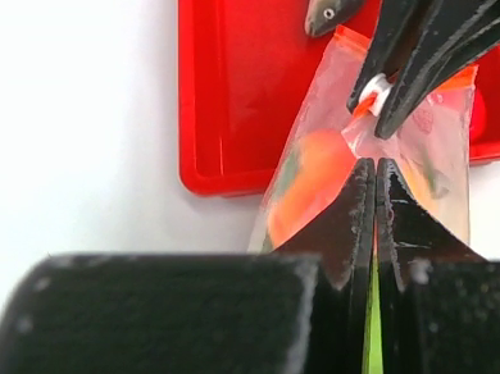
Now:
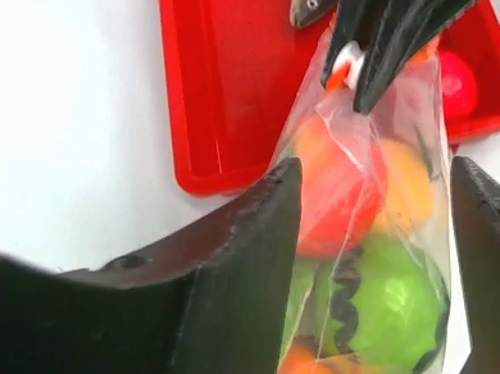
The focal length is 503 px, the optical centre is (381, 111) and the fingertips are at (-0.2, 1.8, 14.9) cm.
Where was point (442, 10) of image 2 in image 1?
[466, 50]
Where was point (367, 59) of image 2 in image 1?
[392, 91]
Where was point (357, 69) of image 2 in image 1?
[382, 99]
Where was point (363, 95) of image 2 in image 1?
[385, 123]
